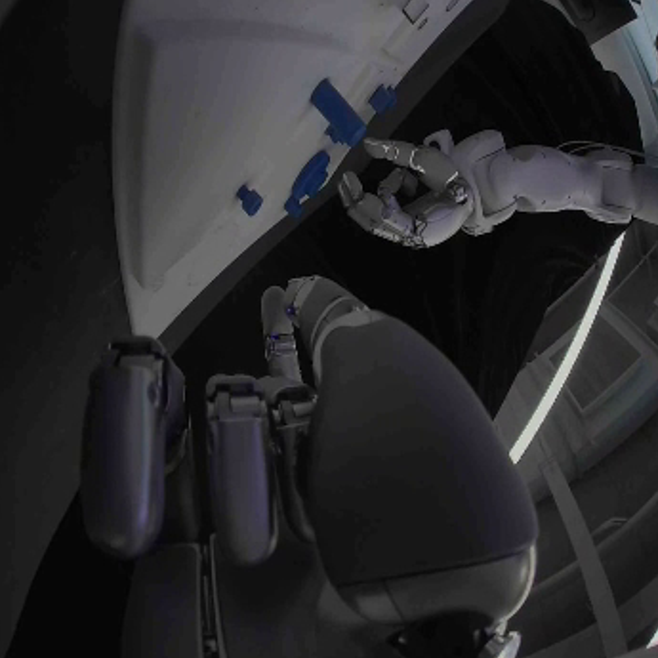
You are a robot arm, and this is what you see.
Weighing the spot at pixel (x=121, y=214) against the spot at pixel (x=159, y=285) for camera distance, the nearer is the spot at pixel (x=121, y=214).
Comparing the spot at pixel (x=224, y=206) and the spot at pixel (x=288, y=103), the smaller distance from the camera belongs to the spot at pixel (x=288, y=103).
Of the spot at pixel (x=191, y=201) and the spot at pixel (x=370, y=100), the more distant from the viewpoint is the spot at pixel (x=370, y=100).
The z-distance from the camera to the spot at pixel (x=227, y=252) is 24.8 centimeters.
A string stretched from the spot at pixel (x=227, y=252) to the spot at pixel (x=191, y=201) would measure 14.9 centimeters.
